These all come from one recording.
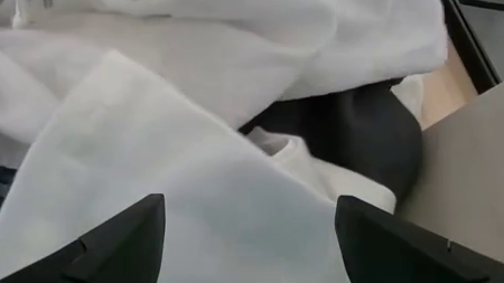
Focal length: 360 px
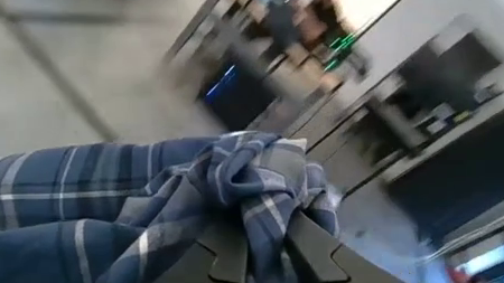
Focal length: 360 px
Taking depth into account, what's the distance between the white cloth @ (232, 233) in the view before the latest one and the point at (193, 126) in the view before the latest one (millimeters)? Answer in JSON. {"answer_mm": 40}
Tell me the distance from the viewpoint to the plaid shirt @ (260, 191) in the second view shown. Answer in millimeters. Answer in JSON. {"answer_mm": 86}
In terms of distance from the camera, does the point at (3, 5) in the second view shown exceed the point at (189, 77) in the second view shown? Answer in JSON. {"answer": false}
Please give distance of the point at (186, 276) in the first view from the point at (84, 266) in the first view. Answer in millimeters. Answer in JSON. {"answer_mm": 69}
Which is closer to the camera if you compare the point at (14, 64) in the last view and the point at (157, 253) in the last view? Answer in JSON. {"answer": "point at (157, 253) in the last view"}
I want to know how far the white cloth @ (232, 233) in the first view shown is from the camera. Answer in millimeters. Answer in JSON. {"answer_mm": 126}
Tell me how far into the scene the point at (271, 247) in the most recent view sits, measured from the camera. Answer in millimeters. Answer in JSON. {"answer_mm": 79}
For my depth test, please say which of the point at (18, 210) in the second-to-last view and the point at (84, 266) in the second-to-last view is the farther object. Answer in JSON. {"answer": "point at (18, 210) in the second-to-last view"}
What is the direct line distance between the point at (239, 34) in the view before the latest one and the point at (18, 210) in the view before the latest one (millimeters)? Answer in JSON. {"answer_mm": 108}
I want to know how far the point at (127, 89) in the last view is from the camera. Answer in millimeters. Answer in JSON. {"answer_mm": 2250}
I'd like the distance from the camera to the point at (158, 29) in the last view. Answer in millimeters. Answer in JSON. {"answer_mm": 3099}
